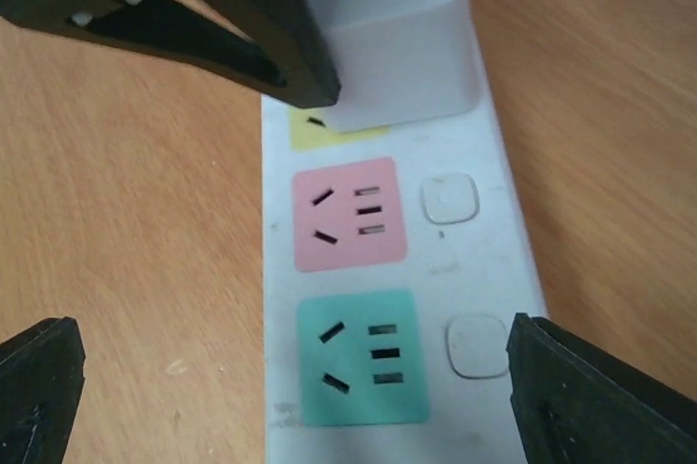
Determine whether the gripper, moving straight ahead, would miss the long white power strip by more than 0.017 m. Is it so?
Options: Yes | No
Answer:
Yes
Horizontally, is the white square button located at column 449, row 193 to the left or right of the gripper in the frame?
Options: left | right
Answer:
right
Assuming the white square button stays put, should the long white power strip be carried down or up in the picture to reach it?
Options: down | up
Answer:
up
